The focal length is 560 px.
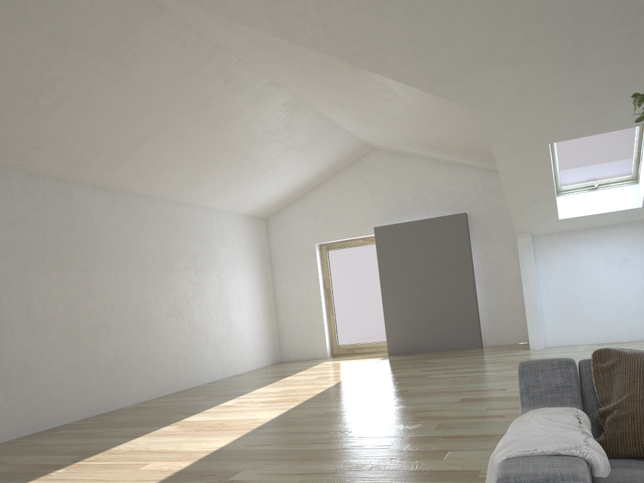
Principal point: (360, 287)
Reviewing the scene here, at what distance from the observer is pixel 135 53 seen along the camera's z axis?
16.9 feet

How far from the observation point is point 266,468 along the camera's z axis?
3.50 metres

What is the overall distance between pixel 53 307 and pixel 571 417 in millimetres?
6034

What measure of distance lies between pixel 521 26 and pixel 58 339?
5.65 metres

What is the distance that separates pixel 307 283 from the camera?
34.6 ft

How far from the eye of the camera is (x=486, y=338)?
9.39 m

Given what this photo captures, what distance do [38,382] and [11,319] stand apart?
727 millimetres

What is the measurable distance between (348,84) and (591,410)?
485cm

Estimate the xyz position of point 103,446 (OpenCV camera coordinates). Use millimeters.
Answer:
(-2174, 1344, 4719)

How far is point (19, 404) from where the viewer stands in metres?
5.66

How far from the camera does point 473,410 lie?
4.49m

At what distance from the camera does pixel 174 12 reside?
193 inches

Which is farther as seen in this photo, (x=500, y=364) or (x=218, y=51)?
(x=500, y=364)

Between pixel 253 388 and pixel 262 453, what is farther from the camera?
pixel 253 388

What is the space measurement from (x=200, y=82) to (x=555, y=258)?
538 cm

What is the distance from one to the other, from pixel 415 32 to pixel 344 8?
2.11ft

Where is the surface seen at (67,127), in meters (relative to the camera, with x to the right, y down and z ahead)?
(-2.98, -1.63, 5.67)

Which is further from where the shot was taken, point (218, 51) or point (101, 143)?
point (101, 143)

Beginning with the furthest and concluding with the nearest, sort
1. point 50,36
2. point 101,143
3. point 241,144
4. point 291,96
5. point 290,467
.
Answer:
point 241,144, point 291,96, point 101,143, point 50,36, point 290,467

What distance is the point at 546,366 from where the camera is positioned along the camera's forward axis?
2010mm

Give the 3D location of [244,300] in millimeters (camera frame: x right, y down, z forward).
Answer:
(-2036, 230, 9771)

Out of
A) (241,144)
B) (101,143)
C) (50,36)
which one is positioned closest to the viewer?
(50,36)

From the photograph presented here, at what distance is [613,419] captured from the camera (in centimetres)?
172
